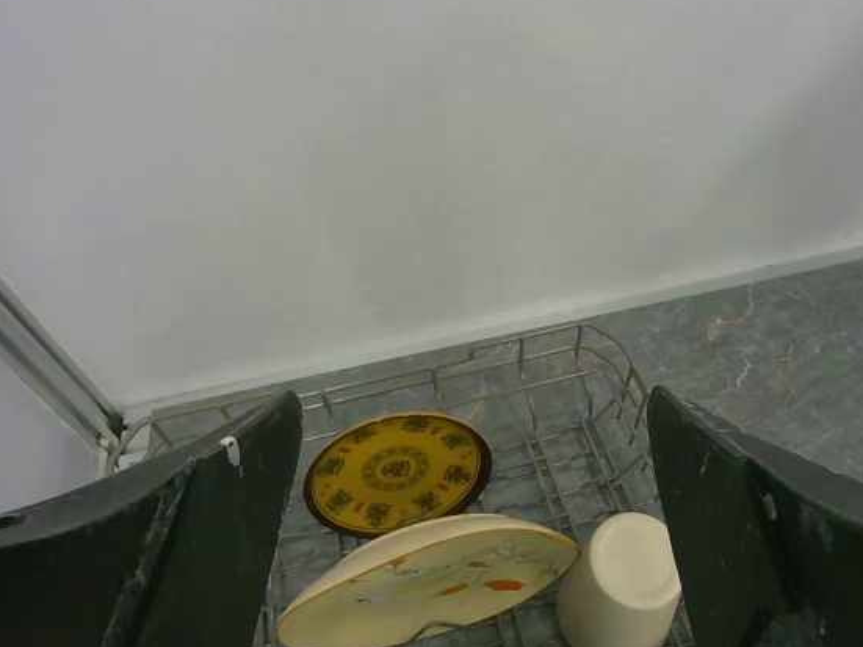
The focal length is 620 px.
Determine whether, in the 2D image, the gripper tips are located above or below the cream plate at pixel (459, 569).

above

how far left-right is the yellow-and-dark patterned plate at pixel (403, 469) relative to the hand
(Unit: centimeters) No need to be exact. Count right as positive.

-6

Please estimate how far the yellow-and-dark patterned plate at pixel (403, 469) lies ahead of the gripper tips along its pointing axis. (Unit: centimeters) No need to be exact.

15

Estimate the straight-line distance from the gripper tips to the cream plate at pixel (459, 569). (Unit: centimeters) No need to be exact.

32

